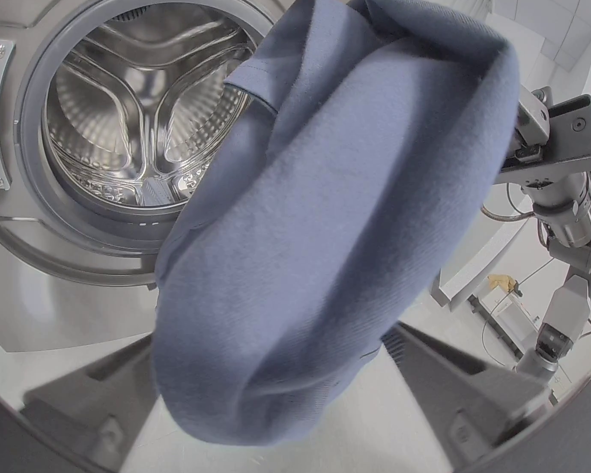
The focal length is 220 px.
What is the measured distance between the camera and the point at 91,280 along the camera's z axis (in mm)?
239

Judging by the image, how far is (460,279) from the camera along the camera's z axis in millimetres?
1546

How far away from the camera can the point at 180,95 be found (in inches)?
14.99

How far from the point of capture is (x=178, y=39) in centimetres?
29.0

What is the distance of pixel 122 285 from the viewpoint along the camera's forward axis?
28.4 cm

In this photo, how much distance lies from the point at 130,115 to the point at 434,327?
1.847m

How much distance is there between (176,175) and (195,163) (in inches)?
2.54

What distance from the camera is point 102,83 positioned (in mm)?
265

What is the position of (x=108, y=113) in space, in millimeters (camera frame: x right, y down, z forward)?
(-379, -239, 315)

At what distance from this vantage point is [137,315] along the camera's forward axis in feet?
1.228

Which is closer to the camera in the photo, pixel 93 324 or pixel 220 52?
pixel 93 324

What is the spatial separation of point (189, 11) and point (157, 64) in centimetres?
12.1

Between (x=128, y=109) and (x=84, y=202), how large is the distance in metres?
0.254

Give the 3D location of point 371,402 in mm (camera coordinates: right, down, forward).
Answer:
(265, 575, 658)

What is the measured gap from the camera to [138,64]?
28.0 centimetres

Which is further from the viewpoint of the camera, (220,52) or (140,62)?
(220,52)

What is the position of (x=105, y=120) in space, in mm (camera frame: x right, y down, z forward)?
(-390, -227, 320)

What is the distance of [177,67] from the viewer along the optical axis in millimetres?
329

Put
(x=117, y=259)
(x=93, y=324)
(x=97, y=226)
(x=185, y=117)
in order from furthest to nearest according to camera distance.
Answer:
(x=185, y=117), (x=93, y=324), (x=117, y=259), (x=97, y=226)

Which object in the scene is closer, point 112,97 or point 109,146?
point 112,97

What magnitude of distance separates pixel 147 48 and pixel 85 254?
37.7 centimetres

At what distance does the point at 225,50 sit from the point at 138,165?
34.3 cm

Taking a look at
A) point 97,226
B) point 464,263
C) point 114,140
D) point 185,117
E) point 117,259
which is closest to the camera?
point 97,226
